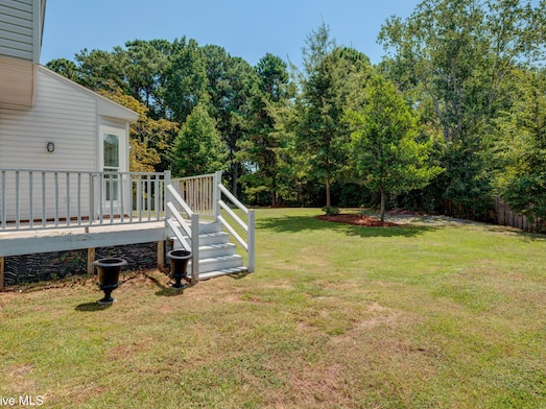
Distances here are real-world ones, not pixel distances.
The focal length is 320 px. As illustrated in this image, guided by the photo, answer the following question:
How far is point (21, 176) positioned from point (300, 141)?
35.0 ft

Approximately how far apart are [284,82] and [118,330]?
87.9ft

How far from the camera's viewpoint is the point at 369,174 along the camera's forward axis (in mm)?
12637

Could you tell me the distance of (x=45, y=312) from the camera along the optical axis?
4.00 metres

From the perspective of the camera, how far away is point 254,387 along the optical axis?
8.20ft

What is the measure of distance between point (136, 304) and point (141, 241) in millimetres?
1571

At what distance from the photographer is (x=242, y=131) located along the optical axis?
3008 centimetres

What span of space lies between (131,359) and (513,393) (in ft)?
10.2

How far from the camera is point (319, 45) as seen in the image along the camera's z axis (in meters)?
15.8

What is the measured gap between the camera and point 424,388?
2453mm

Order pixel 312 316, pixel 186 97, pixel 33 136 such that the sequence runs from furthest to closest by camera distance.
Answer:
1. pixel 186 97
2. pixel 33 136
3. pixel 312 316

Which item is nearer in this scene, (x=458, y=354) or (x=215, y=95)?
(x=458, y=354)

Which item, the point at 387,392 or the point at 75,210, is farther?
the point at 75,210

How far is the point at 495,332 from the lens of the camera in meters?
3.35

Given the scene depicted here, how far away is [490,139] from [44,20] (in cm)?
1774

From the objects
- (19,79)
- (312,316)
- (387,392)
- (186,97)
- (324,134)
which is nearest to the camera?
(387,392)

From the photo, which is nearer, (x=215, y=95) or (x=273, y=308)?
(x=273, y=308)

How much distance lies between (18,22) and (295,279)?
5625 millimetres

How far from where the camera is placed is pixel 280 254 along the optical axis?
7559 mm

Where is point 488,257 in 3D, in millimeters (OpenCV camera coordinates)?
(4811, 1171, 6988)

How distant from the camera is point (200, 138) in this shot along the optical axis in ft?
80.8

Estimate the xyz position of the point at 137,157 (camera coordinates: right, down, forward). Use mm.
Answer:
(-7198, -2551, 17202)

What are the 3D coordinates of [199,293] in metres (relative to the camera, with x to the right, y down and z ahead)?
(-1.05, 1.29, 4.70)
